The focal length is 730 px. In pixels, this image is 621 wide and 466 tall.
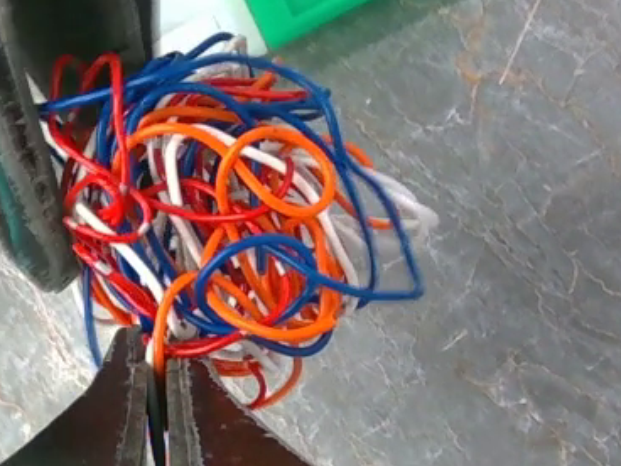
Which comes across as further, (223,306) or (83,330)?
(83,330)

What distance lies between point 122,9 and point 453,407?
234 mm

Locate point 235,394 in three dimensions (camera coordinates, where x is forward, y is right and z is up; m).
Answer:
(0.335, -0.035, -0.075)

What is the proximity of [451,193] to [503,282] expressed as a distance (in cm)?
4.5

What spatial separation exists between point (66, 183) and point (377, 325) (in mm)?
212

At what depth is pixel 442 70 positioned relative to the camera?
0.355 metres

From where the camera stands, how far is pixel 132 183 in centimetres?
13.6

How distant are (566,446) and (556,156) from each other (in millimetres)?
120

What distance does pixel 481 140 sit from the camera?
0.344 meters

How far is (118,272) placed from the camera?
5.44 inches

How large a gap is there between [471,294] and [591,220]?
0.184 feet

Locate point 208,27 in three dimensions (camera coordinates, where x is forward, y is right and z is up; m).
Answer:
(0.380, -0.054, 0.107)

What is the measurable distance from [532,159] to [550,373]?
9.1cm

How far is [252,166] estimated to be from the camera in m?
0.144

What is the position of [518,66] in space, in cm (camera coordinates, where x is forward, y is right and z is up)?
(34.9, 9.0, 7.3)

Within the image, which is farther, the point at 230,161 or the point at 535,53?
the point at 535,53

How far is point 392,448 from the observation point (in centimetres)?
31.8

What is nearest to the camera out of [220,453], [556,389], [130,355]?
[220,453]

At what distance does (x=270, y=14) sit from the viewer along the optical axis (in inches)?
13.01

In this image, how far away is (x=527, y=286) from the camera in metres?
0.326

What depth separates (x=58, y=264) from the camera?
0.460ft

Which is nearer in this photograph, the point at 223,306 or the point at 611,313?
the point at 223,306

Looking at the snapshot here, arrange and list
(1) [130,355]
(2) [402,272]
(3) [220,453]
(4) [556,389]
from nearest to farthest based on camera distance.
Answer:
1. (3) [220,453]
2. (1) [130,355]
3. (4) [556,389]
4. (2) [402,272]
